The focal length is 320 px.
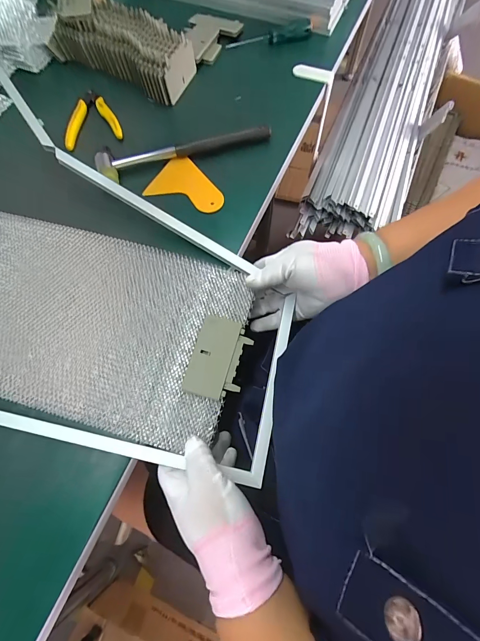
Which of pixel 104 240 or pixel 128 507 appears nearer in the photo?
pixel 104 240

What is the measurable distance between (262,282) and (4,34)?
54.5 cm

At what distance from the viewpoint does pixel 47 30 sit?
0.477 m

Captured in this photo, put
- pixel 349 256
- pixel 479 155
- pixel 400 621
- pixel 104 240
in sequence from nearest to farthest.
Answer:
pixel 400 621 < pixel 349 256 < pixel 104 240 < pixel 479 155

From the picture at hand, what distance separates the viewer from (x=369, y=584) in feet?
0.428

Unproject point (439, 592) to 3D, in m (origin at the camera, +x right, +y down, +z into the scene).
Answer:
(0.074, 0.101, 0.117)

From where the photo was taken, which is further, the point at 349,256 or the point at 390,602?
the point at 349,256

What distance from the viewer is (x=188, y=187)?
16.37 inches

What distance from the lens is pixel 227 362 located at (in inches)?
13.10

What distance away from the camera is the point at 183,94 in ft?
1.634

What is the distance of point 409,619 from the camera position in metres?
0.119

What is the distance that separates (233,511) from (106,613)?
0.767 metres

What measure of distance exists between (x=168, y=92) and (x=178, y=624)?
113.5 cm

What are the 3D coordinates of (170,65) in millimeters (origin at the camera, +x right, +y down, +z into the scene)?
(-93, -343, 439)

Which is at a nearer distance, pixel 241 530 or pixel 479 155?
pixel 241 530

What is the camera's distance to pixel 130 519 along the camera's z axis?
1.511ft

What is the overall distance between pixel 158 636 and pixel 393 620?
89.3 cm

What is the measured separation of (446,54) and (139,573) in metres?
1.550

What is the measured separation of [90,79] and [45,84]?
7.9 centimetres

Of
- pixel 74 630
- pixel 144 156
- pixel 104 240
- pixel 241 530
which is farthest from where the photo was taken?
pixel 74 630

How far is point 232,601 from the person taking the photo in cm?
22.0

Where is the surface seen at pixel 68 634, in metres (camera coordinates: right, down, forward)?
(-0.373, 0.681, 0.675)

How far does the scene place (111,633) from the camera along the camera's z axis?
0.694 metres
